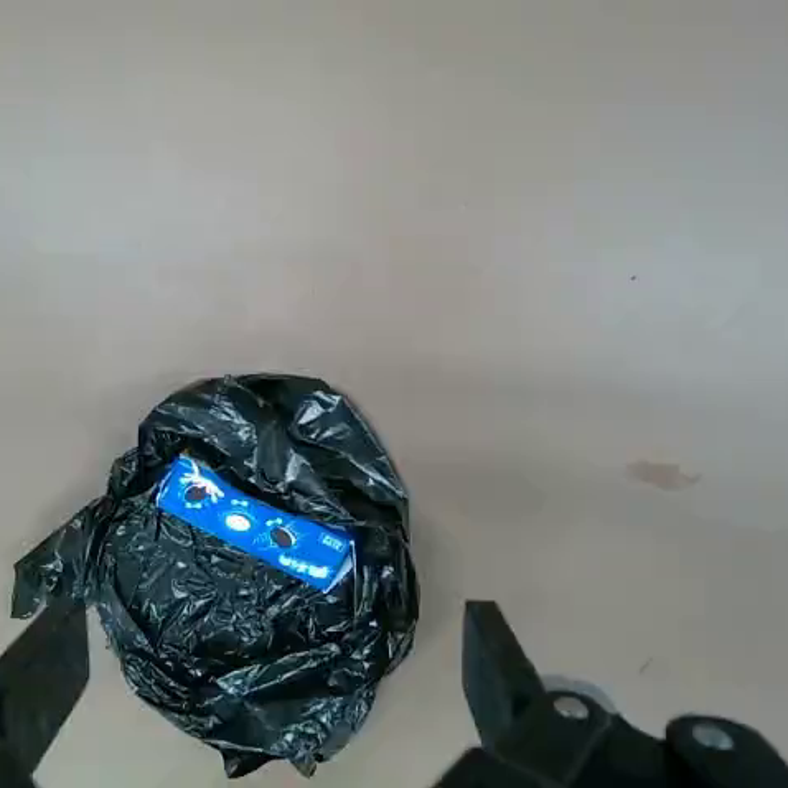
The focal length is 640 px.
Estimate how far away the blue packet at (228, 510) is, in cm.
57.5
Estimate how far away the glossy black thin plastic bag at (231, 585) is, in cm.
64.2
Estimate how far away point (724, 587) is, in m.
0.641
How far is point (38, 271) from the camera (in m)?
0.598
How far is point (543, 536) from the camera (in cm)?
63.6
